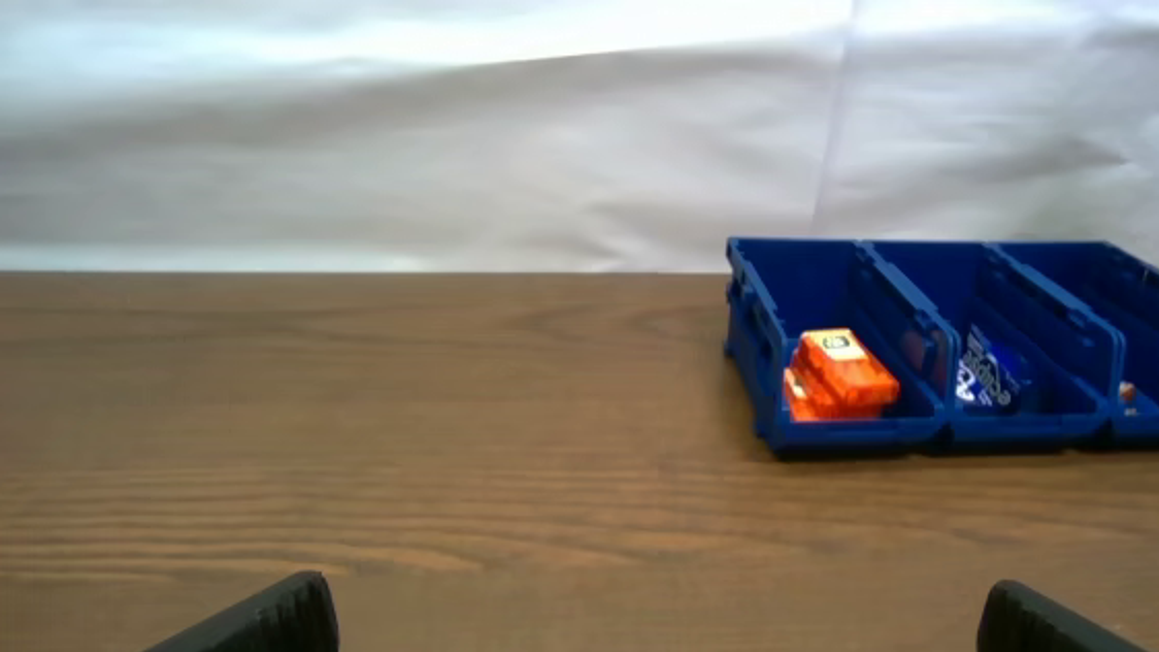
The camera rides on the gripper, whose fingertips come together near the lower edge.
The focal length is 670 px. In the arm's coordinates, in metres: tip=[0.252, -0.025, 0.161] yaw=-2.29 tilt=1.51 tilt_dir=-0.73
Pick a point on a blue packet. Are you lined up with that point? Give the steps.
Blue packet: pixel (999, 390)
Going straight down, the gripper lands: below the image
Error right in the image ≈ 0.211 m
Error up in the image ≈ 0.302 m
Image right, in the arm's axes = (cos(yaw), sin(yaw)) = (cos(-2.29), sin(-2.29)) = (-0.659, -0.752)
Image up, in the arm's axes = (-sin(yaw), cos(yaw)) = (0.752, -0.659)
Move = error right * image right + error up * image up = 0.211 * (-0.659, -0.752) + 0.302 * (0.752, -0.659) = (0.088, -0.358) m
New position = tip + move = (0.252, -0.025) + (0.088, -0.358) = (0.340, -0.383) m
Length of the move = sqrt(0.088^2 + (-0.358)^2) = 0.369 m
Lined up (within 0.02 m)? 0.369 >= 0.02, so no
